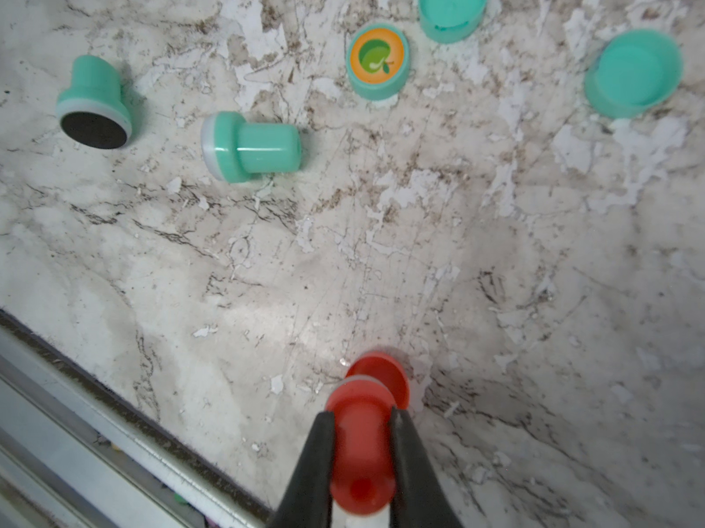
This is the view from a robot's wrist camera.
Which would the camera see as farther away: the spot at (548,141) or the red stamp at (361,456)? spot at (548,141)
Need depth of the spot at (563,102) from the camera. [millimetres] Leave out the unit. 113
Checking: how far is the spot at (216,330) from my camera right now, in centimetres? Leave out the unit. 13.7
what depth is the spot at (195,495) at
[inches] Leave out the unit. 5.3
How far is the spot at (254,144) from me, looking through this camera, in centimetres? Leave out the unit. 11.6
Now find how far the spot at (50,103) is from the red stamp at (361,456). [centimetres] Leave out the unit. 22.7
